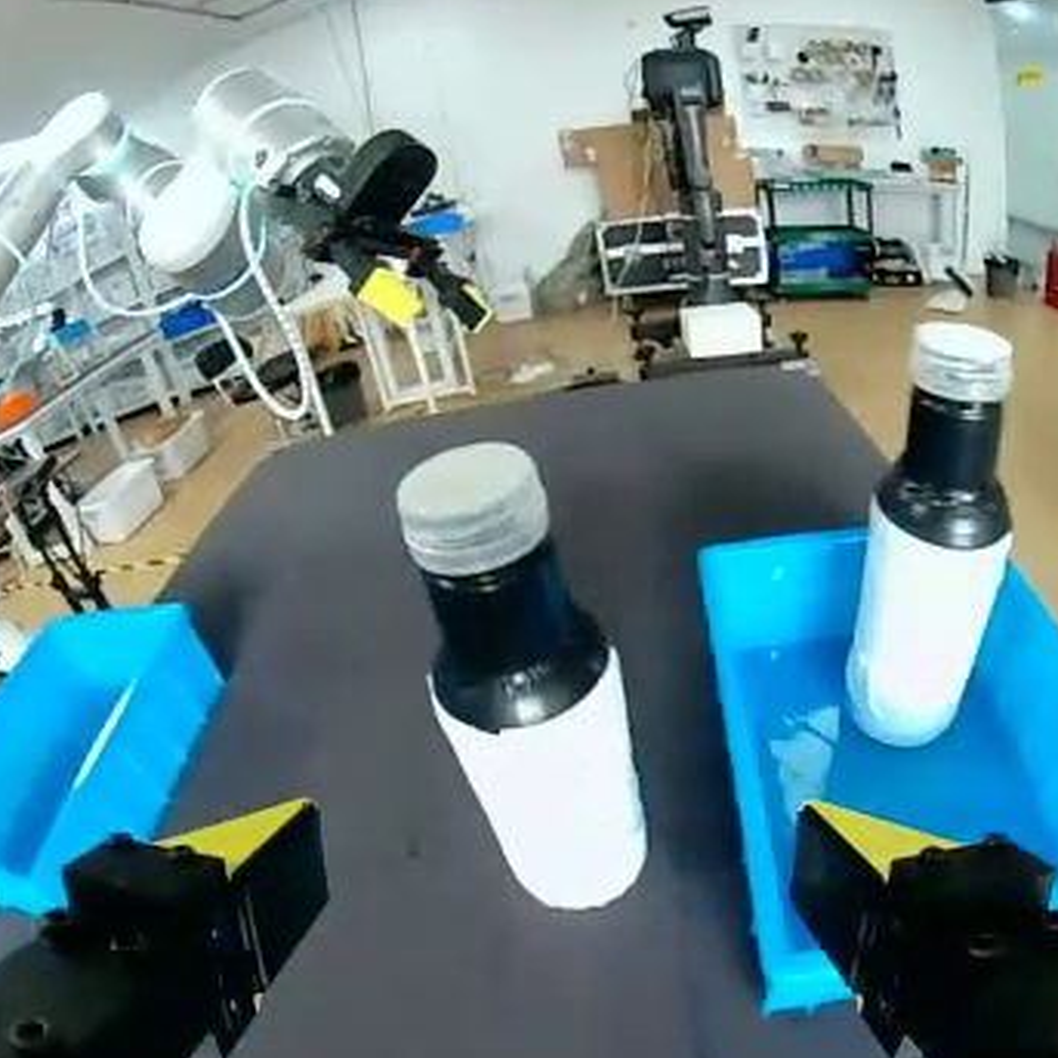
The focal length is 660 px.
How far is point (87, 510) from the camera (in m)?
2.29
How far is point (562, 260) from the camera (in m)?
3.81
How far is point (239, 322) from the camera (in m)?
0.59
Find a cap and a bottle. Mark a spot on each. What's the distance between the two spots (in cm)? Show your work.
Cap: pixel (476, 498), depth ≈ 16.5 cm
Bottle: pixel (532, 704), depth ≈ 19.2 cm
Difference in the image plane ≈ 5.9 cm
Depth difference = 19.2 − 16.5 = 2.7 cm
Total distance = √(difference in the image plane² + depth difference²) = √(5.9² + 2.7²) = 6.5 cm
